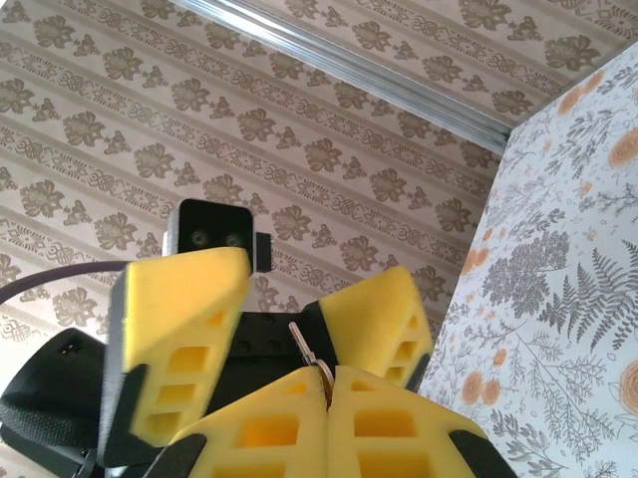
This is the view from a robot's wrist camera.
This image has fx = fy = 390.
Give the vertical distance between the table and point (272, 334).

~248 mm

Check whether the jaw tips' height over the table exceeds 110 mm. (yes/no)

Yes

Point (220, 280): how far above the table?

~268 mm

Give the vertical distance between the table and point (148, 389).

~274 mm

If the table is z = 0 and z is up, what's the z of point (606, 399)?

~0 mm

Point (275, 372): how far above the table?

~240 mm

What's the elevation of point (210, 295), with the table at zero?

~269 mm

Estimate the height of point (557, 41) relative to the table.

~48 mm

